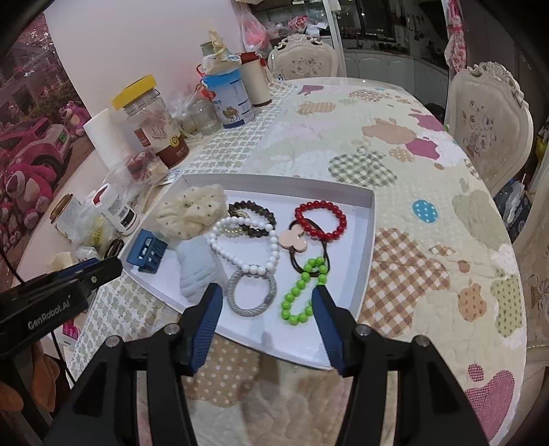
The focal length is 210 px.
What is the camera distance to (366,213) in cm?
24.9

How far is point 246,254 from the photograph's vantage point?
26.0 centimetres

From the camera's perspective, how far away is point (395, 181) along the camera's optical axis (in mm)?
270

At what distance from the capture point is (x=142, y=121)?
38.5 centimetres

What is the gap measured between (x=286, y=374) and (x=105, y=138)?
0.579m

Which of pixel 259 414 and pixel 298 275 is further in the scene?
pixel 298 275

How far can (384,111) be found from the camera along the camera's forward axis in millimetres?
416

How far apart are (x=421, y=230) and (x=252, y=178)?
252 mm

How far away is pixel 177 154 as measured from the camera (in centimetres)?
48.5

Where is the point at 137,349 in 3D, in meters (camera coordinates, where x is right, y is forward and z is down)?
(-0.053, 0.066, 0.048)

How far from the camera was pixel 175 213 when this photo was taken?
0.297 meters

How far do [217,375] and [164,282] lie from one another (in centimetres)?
15.0

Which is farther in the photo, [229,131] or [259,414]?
[229,131]

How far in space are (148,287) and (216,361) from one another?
0.449 feet

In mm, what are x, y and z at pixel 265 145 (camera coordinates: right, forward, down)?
(2, 418, -187)

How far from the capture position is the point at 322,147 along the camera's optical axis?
1.202 feet

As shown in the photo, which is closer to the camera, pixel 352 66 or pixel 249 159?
pixel 249 159

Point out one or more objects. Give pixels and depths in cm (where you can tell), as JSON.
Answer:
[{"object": "red bead bracelet", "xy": [321, 218]}, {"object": "pale blue scrunchie", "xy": [197, 271], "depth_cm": 21.0}, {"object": "grey hair tie", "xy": [250, 292]}, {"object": "shallow white tray", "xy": [369, 240], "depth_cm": 20.7}, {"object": "cream scrunchie", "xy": [192, 209], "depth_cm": 28.4}]
